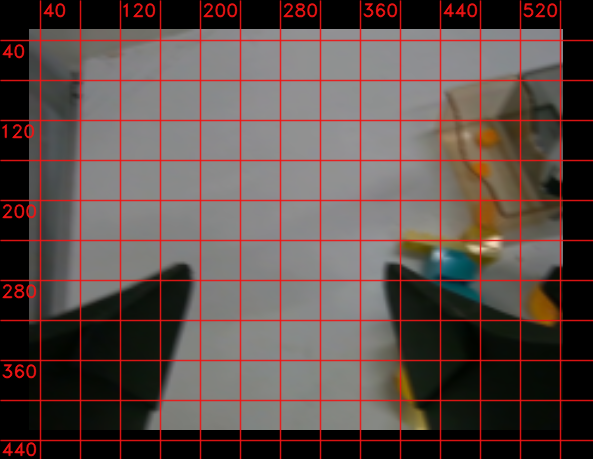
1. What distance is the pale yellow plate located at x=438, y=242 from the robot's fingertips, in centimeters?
24.2
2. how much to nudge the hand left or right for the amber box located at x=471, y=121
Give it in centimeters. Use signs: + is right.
23.0
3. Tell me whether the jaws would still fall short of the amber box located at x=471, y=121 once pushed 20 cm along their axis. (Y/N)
Y
